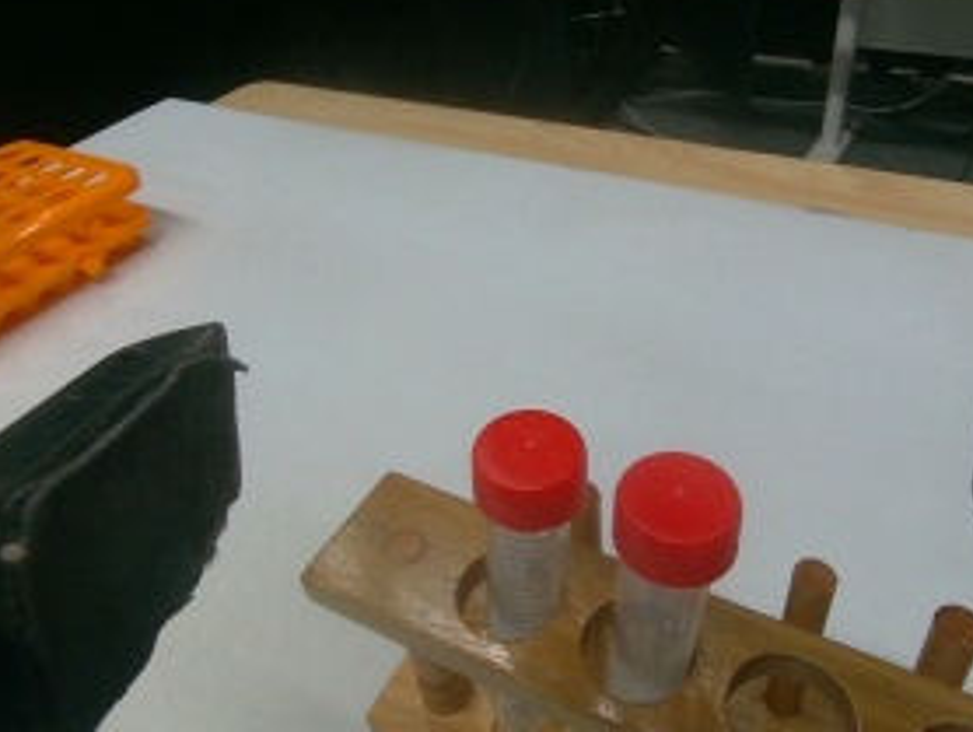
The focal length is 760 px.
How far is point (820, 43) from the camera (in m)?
2.054
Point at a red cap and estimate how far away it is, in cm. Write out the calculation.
Location: (673, 523)
Edge pixels: (677, 453), (677, 586)
Span in the image = 586 − 453 = 133 px
Actual span ≈ 2.2 cm
Distance = focal length × actual span / span in the image = 760 × 2.2 / 133 = 12.6 cm
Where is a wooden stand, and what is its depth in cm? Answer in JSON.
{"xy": [390, 576], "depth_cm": 16.9}
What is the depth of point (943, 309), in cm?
35.2
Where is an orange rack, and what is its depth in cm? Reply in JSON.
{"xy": [36, 215], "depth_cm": 41.3}
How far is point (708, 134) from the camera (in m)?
1.895
